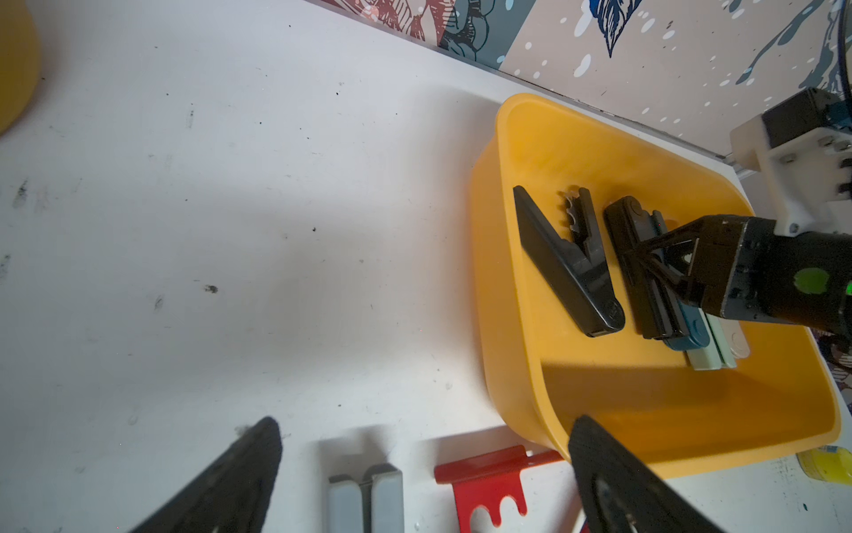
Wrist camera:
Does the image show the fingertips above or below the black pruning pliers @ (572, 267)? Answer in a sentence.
In the image, the fingertips are below the black pruning pliers @ (572, 267).
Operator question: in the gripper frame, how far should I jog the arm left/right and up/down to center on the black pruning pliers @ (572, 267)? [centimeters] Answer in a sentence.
The alignment correction needed for the black pruning pliers @ (572, 267) in the gripper frame is 12.3 centimetres to the right and 2.9 centimetres down.
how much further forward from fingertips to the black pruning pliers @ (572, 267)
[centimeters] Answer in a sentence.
The axial distance from the jaws to the black pruning pliers @ (572, 267) is 15.6 centimetres.
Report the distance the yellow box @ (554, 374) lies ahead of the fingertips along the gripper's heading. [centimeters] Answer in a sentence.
The axial distance from the jaws to the yellow box @ (554, 374) is 11.3 centimetres.
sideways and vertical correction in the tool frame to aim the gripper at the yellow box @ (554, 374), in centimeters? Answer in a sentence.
The alignment correction needed for the yellow box @ (554, 374) in the tool frame is 10.6 centimetres to the right and 9.7 centimetres down.
